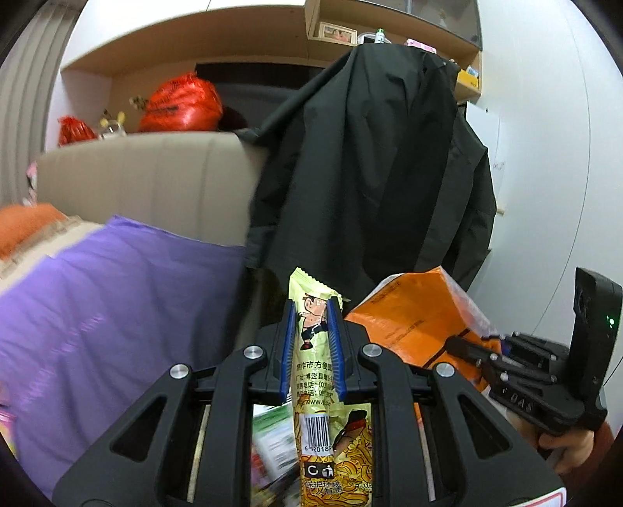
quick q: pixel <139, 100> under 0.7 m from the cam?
No

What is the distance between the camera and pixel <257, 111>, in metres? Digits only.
1.043

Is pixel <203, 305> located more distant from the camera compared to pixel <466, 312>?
Yes

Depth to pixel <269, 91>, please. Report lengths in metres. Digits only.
1.011

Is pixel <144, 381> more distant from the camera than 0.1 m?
Yes

